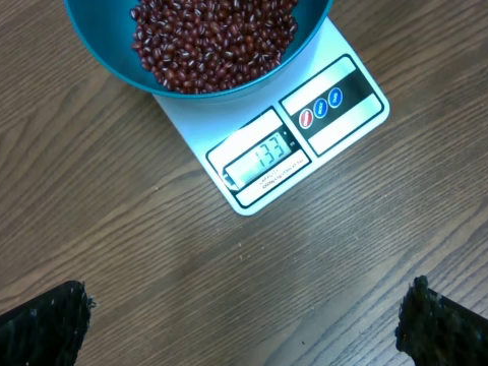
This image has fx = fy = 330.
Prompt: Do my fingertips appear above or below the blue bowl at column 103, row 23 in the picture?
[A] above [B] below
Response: B

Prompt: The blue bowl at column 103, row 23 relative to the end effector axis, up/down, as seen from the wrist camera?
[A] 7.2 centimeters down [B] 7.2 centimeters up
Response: B

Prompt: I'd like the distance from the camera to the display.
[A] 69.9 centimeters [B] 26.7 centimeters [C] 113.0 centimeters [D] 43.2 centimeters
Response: B

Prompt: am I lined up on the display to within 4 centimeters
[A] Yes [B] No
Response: A

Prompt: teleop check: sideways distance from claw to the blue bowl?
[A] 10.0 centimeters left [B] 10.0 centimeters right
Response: A

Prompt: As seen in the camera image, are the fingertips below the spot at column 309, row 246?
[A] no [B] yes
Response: B

